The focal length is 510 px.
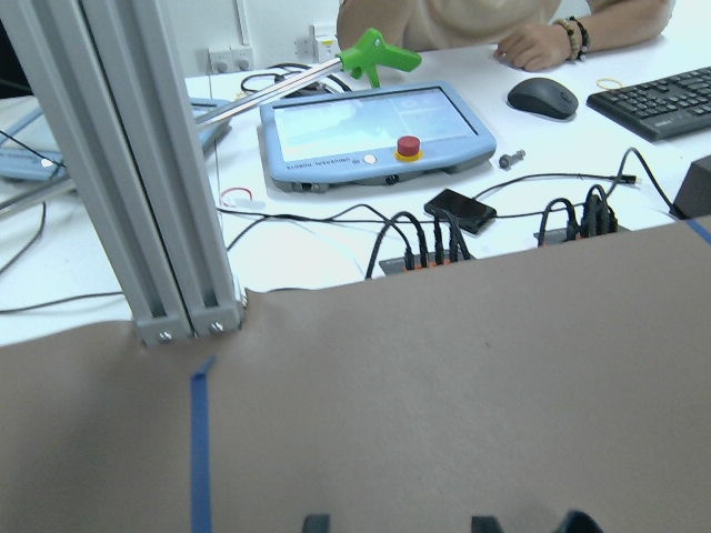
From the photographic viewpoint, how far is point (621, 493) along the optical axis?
0.865 ft

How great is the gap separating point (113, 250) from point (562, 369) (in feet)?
0.902

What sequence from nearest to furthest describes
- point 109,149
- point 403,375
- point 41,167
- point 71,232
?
1. point 109,149
2. point 403,375
3. point 71,232
4. point 41,167

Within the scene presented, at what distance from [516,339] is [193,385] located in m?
0.208

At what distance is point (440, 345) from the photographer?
1.102 ft

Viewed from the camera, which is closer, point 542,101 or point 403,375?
point 403,375

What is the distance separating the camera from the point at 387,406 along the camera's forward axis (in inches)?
11.89

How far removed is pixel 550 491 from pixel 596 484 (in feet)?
0.082

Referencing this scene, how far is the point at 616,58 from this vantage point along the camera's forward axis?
942 mm

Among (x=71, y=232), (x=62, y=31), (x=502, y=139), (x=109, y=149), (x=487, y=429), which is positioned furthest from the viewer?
(x=502, y=139)

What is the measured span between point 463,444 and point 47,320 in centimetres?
42.3

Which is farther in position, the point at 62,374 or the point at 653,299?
the point at 653,299

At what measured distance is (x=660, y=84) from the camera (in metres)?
0.806

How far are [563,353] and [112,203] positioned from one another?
282 mm

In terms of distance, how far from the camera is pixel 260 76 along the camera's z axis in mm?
934

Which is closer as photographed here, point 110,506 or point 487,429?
point 110,506

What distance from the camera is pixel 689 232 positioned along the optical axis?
0.421m

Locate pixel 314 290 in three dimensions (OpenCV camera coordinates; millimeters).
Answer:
(-31, 19, 373)

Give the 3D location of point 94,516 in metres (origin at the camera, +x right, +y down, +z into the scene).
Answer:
(-0.131, 0.126, 0.256)

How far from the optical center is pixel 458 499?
0.262m

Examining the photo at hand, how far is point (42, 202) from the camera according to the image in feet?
2.107

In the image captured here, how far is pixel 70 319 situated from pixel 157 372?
0.240m

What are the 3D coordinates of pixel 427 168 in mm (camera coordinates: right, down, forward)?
(88, -122, 646)
